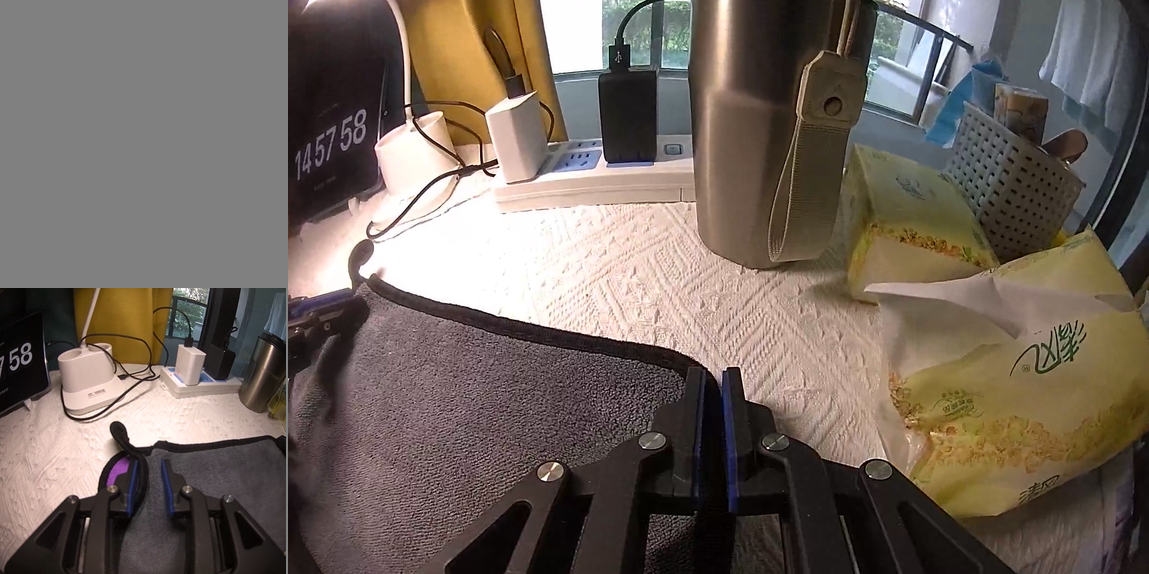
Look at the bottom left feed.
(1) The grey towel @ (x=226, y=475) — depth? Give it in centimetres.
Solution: roughly 12.6 centimetres
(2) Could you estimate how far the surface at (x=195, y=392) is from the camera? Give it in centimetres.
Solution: roughly 21.8 centimetres
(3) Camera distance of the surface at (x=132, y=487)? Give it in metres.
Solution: roughly 0.082 metres
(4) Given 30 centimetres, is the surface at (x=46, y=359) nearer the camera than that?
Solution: yes
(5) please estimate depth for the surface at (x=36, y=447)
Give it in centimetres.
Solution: roughly 13.8 centimetres
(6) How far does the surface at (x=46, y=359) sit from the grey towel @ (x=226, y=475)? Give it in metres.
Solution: roughly 0.331 metres
